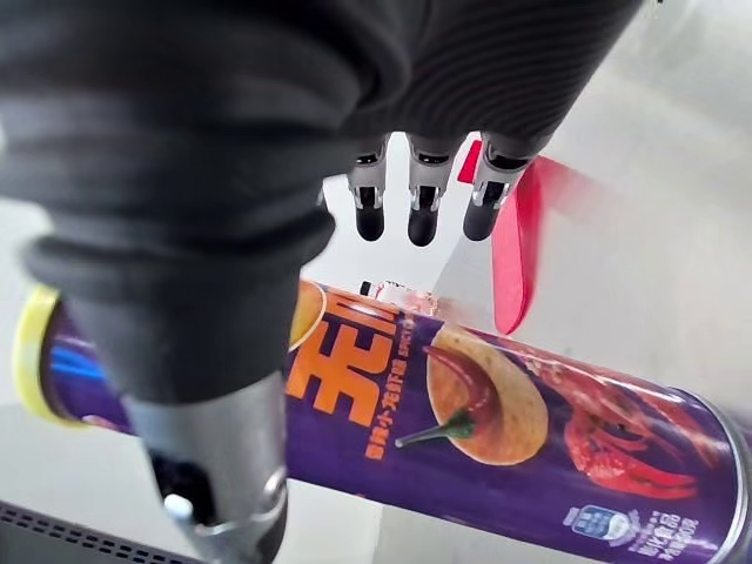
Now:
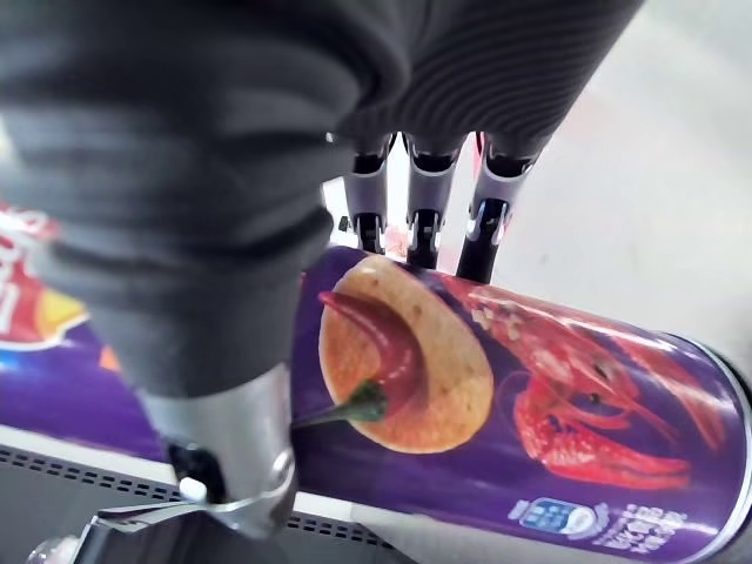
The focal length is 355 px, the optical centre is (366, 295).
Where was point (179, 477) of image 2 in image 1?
on the gripper
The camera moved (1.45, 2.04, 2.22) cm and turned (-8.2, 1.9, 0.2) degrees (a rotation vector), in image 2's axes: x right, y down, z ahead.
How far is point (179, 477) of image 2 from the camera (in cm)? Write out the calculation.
Match in image 1: it moves with the camera, so can't triangulate
Depth: about 6.9 cm
